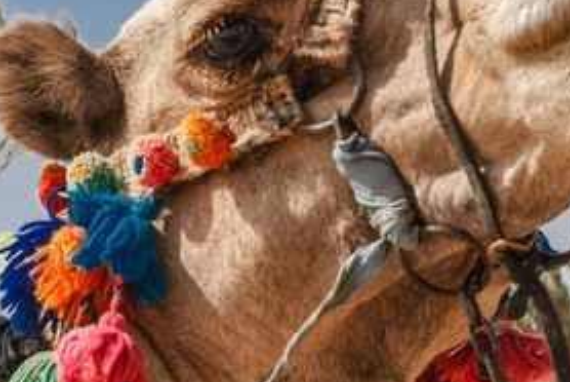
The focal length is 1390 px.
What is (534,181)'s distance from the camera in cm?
268

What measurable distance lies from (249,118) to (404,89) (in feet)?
1.28

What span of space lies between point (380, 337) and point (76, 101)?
992mm

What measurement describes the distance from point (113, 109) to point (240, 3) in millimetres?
564

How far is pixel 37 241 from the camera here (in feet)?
11.7

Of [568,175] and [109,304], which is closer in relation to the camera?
[568,175]

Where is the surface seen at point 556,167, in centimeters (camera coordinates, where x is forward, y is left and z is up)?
(264, -52, 4)

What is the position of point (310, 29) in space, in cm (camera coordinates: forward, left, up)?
(307, -6, 36)

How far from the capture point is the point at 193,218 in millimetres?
3215

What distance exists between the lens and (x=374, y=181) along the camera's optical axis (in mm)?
2886

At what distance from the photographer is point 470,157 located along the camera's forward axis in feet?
9.03

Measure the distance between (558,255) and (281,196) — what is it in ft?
2.01

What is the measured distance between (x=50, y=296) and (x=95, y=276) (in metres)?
0.15

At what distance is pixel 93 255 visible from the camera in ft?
10.5

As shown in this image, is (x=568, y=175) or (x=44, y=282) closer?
(x=568, y=175)

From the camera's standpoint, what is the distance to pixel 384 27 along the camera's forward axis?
2989mm

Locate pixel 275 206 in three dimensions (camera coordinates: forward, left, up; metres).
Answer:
(3.05, 0.02, -0.03)

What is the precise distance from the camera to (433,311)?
121 inches

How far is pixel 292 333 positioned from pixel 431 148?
1.81 feet

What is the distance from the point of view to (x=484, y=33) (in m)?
2.67
